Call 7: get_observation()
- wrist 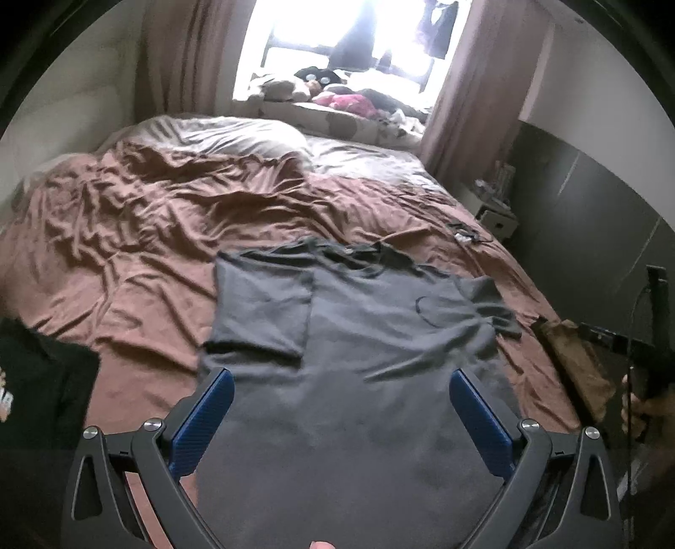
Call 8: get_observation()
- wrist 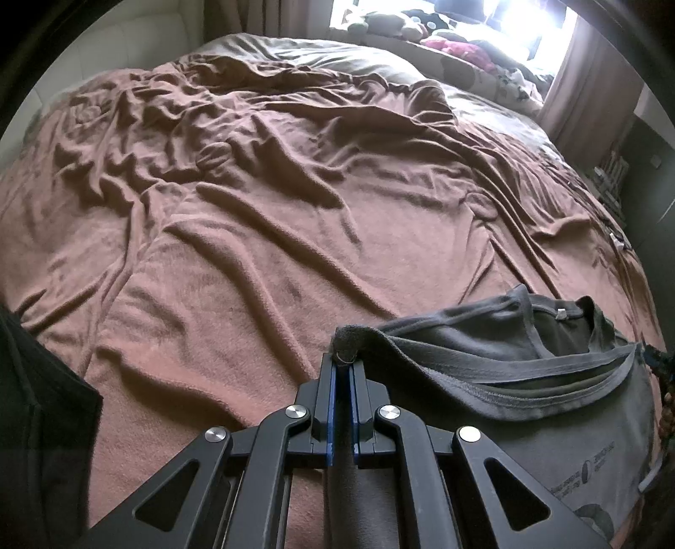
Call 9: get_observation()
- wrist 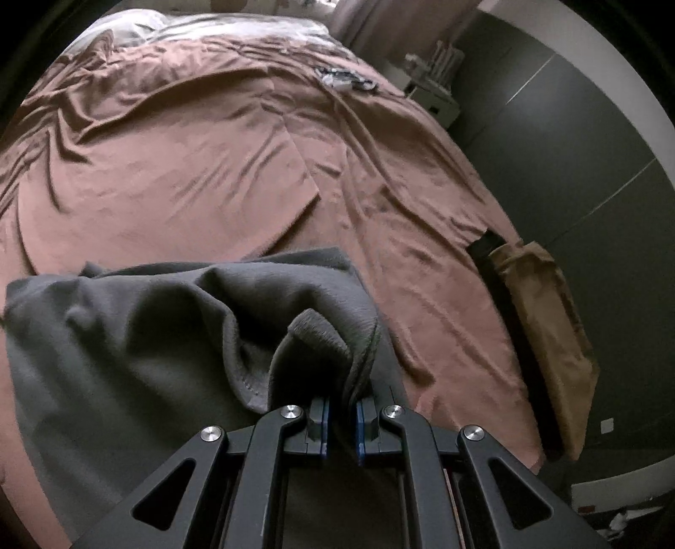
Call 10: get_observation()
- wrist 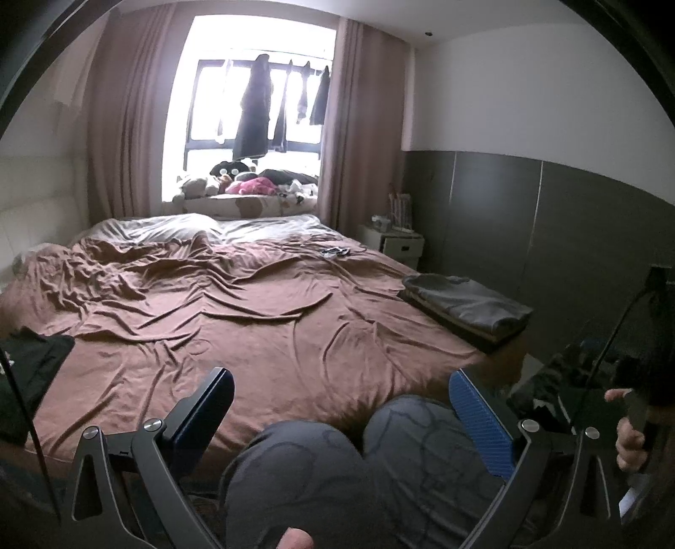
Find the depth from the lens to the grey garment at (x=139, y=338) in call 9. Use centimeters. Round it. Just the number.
11
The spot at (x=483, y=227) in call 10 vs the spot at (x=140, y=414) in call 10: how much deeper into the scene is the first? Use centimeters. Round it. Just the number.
128
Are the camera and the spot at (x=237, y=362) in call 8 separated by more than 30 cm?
No
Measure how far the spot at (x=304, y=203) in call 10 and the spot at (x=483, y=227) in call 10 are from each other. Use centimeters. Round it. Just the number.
137
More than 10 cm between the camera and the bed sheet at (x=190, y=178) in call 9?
Yes
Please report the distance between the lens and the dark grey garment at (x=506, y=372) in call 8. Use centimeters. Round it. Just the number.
19
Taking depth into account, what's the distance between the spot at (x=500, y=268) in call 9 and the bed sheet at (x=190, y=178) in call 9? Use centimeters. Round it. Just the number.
38
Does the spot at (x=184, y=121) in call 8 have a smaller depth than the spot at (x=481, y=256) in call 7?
Yes
